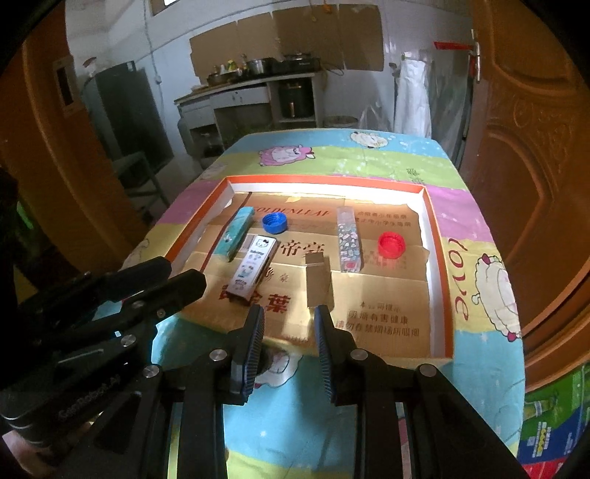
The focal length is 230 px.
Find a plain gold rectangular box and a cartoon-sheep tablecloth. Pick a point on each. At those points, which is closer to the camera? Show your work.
Plain gold rectangular box: at (318, 280), depth ≈ 20.4 cm
Cartoon-sheep tablecloth: at (479, 295), depth ≈ 17.9 cm
Comparison: 17.9 < 20.4
Answer: cartoon-sheep tablecloth
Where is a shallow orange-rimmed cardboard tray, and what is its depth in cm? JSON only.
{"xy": [437, 258], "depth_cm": 19.6}
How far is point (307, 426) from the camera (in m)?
0.137
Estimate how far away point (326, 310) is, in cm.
11.4
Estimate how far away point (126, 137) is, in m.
1.817
